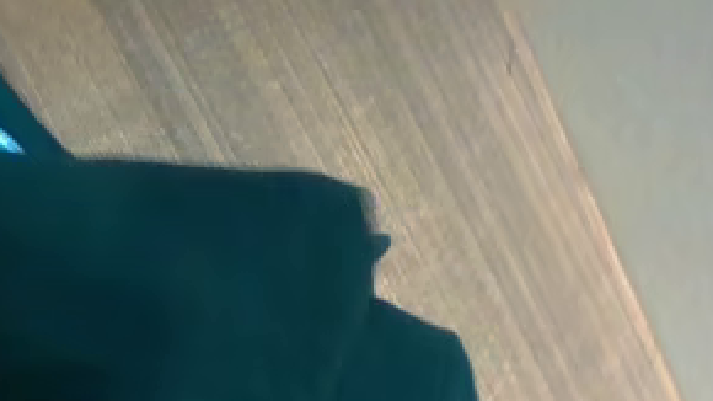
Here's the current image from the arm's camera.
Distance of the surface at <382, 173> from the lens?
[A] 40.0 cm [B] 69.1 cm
A
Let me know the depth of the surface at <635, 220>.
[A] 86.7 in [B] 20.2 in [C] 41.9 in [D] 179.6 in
B
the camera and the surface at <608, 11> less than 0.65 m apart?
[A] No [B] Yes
B
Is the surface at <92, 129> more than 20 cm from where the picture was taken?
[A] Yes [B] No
A
